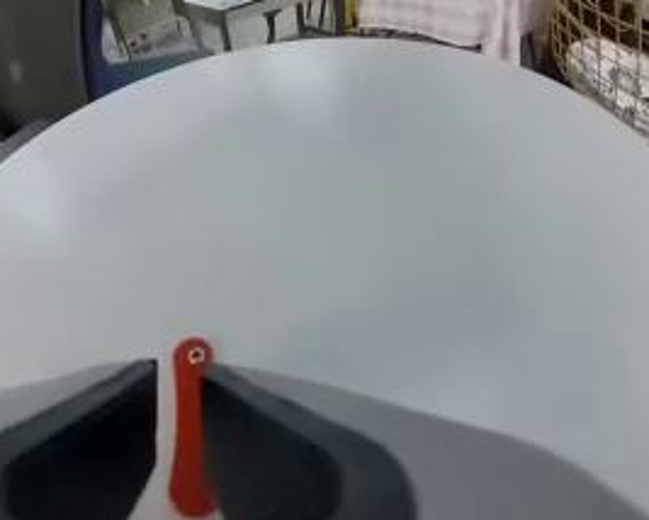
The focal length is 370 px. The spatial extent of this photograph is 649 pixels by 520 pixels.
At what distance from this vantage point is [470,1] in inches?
39.40

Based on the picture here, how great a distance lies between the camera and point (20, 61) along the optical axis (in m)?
0.400

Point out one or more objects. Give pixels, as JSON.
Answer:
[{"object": "table", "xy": [402, 202]}, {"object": "knife", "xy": [188, 438]}]

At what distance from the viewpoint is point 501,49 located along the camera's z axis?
101.8cm

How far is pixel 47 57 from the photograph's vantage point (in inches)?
15.34

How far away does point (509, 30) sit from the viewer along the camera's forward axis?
981 millimetres

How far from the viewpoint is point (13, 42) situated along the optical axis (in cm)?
38.1

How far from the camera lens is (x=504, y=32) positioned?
3.229 feet

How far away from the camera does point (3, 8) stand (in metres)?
0.347
